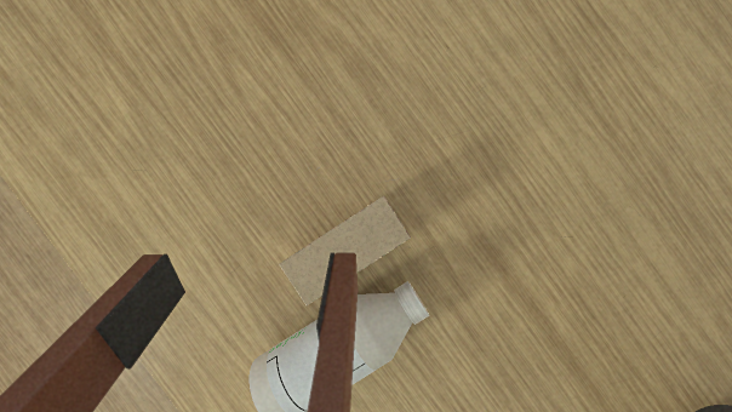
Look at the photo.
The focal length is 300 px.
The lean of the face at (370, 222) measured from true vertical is 90 deg.
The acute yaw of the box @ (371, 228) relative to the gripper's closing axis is 33 deg.
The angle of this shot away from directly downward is 2 deg.
